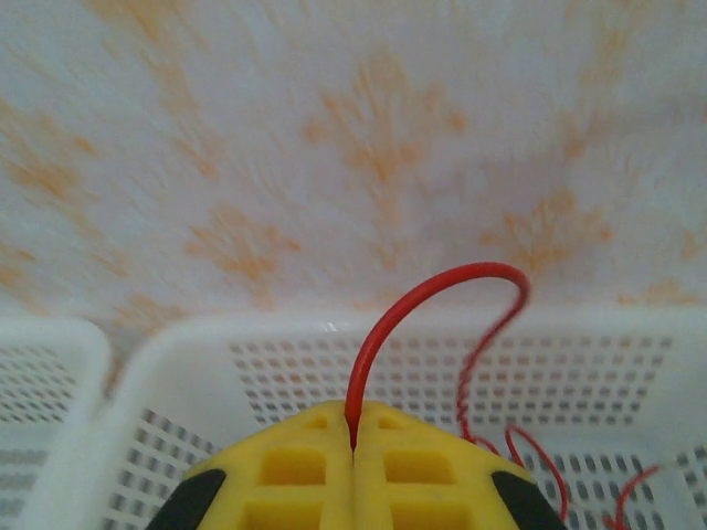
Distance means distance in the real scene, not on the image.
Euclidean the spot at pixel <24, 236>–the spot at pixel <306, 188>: 15 centimetres
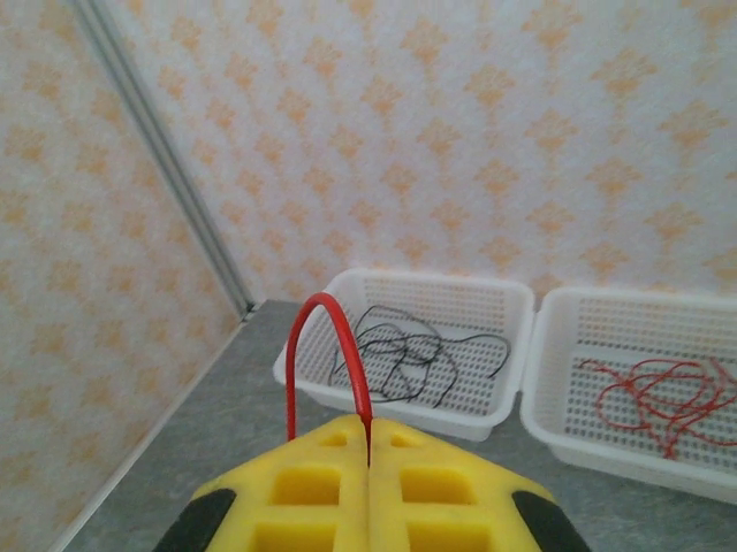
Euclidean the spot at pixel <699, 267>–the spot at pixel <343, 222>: 52 centimetres
